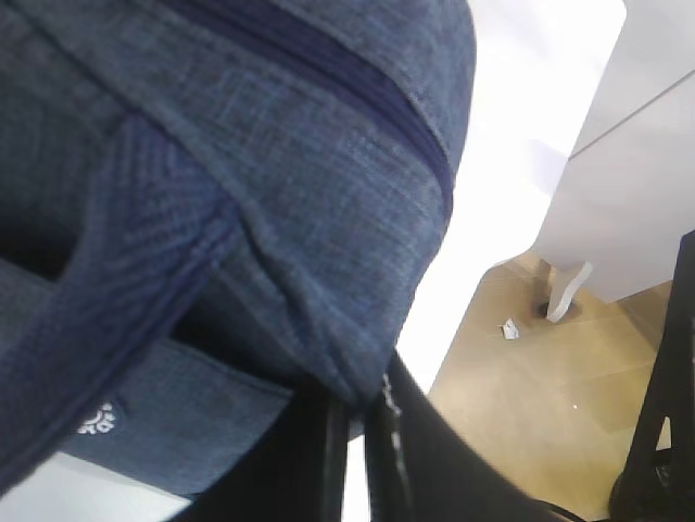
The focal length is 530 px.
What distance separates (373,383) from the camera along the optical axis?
0.096 m

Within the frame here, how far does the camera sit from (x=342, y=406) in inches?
3.53

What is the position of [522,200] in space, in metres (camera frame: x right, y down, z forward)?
(0.084, -0.022, 0.262)

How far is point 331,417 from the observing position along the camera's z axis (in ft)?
0.279

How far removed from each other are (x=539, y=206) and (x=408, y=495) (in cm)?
22.3

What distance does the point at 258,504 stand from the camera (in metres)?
0.063

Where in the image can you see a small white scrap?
(509, 327)

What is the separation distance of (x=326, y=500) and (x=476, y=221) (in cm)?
19.4

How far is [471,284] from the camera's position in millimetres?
231

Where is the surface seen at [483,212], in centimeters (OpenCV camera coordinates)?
(6.1, -1.5, 24.8)

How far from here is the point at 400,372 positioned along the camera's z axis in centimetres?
10.1

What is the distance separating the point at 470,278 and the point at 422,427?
0.155m

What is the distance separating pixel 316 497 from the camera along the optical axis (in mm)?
64

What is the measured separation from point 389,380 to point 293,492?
3.6cm

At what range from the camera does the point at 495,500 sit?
0.212 ft
